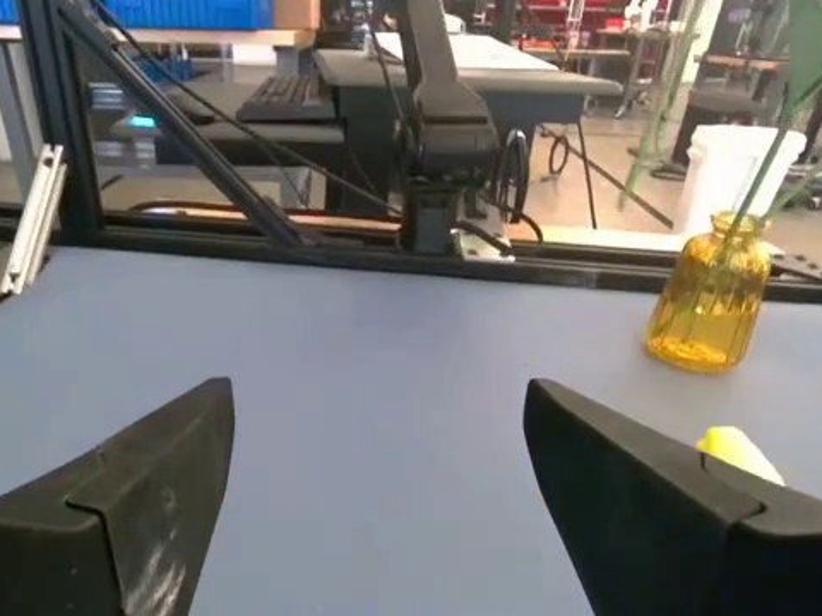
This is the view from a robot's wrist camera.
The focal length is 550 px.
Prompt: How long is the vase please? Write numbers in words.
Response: one hundred thirteen millimetres

